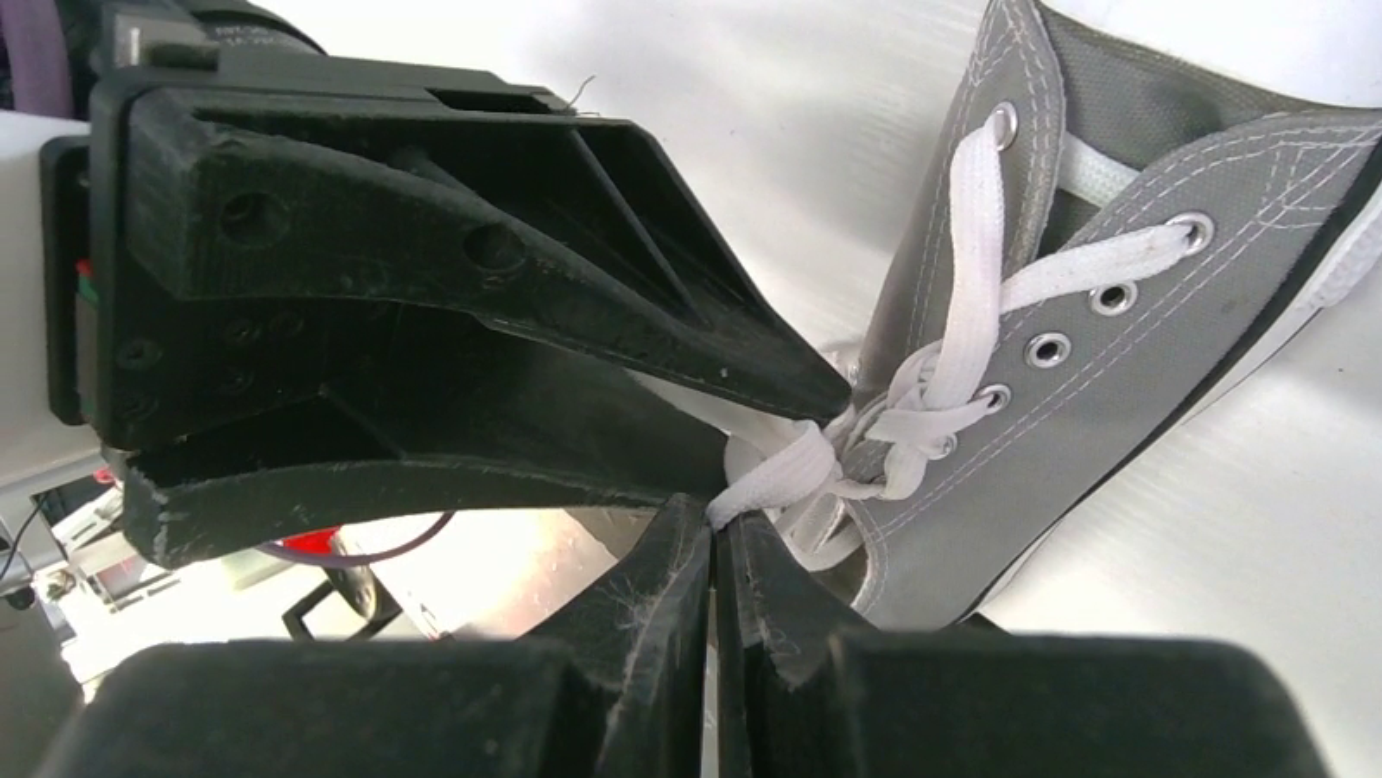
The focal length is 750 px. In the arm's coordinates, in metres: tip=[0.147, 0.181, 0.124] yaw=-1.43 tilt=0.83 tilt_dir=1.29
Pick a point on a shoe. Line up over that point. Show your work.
Shoe: at (1198, 147)
Where the gripper would land: (841, 423)
Offset right in the picture ≈ 0.047 m
Offset up in the picture ≈ 0.066 m
Picture right, in the arm's axes = (cos(yaw), sin(yaw)) = (cos(-1.43), sin(-1.43)) = (0.140, -0.990)
Picture up, in the arm's axes = (-sin(yaw), cos(yaw)) = (0.990, 0.140)
Move = offset right × picture right + offset up × picture up = 0.047 × (0.140, -0.990) + 0.066 × (0.990, 0.140) = (0.072, -0.037) m
Target = tip + move = (0.147, 0.181) + (0.072, -0.037) = (0.219, 0.144) m
Distance to move = √(0.072² + (-0.037)²) = 0.081 m
Lined up before the move (within 0.02 m)? 0.081 ≥ 0.02, so no
